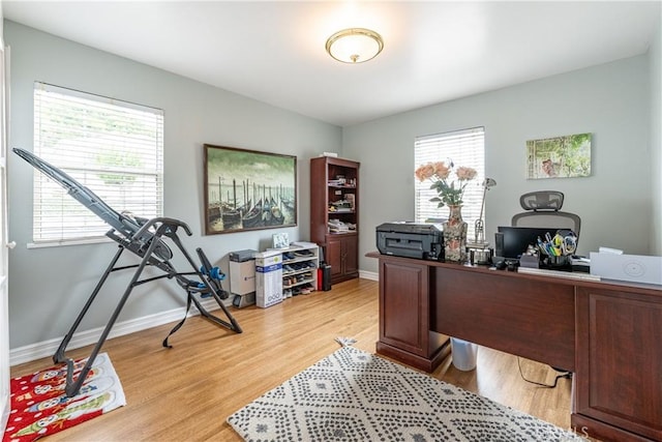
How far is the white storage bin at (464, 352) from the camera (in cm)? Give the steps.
Edge pixels: (464, 340), (464, 372)
Actual size ~ 24.5 cm
Size in the image = 372 - 340 = 32 px
Focal length ~ 290 px
Depth = focal length * actual size / size in the image = 290 * 24.5 / 32 = 222.0 cm
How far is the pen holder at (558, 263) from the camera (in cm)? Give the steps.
Edge pixels: (541, 261), (571, 263)
Actual size ~ 18.4 cm
Size in the image = sqrt((571 - 541)**2 + (263 - 261)**2) = 30 px
Depth = focal length * actual size / size in the image = 290 * 18.4 / 30 = 177.9 cm
